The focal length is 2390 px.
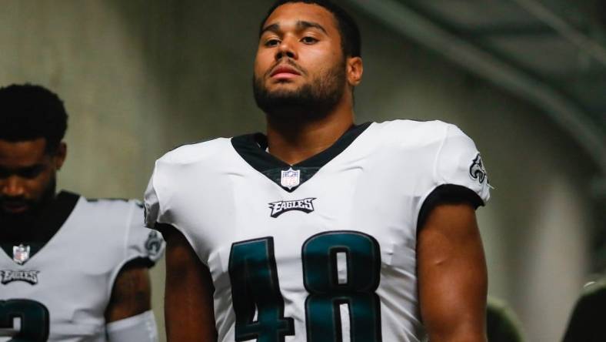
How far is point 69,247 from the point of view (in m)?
5.64

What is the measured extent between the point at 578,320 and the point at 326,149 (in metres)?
1.14

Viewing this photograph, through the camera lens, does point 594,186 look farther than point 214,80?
Yes

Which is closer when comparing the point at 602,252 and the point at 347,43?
the point at 347,43

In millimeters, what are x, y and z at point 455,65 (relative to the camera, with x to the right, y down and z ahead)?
(771, -534, 12070)

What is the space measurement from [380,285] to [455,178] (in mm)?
196

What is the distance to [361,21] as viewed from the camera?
32.9ft

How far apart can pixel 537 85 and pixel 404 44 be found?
2.94 m

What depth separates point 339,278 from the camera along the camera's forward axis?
3559mm

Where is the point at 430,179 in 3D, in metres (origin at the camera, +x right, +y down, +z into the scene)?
(0.19, 0.01, 3.60)

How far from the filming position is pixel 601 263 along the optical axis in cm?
1555

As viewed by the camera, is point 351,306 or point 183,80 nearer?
point 351,306

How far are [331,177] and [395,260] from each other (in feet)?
0.76

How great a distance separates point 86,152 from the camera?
6.92 meters

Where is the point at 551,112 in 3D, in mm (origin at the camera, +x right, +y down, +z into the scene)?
(1520, -359, 14602)

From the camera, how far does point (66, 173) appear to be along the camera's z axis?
6793 millimetres

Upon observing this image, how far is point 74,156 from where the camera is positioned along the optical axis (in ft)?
22.4

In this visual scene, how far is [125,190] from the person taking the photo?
7.26 metres

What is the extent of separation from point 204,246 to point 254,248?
0.16 metres

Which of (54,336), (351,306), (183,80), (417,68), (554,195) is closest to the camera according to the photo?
(351,306)

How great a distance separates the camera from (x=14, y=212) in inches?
223

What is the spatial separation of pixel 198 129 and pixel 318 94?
393 cm

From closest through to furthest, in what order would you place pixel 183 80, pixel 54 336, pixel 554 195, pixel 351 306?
pixel 351 306 < pixel 54 336 < pixel 183 80 < pixel 554 195
